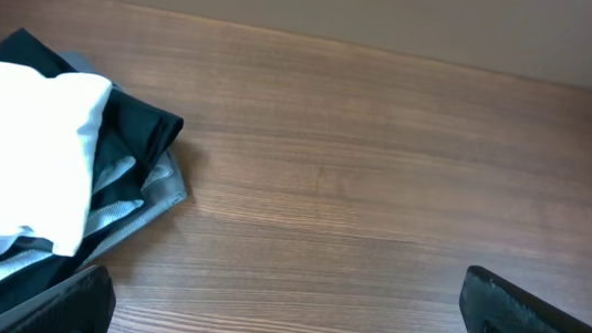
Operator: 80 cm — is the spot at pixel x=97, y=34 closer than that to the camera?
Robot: yes
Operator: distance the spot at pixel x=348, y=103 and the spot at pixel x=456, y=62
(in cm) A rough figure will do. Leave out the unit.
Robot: 27
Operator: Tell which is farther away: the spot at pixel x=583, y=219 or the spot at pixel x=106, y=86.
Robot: spot at pixel x=583, y=219
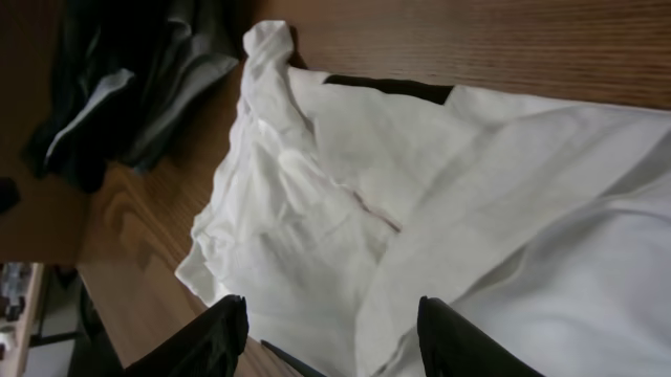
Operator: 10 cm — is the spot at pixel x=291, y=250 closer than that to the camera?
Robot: no
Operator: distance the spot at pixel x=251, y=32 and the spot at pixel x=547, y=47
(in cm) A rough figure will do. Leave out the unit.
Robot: 23
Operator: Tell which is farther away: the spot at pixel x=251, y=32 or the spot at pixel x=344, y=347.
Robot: spot at pixel x=251, y=32
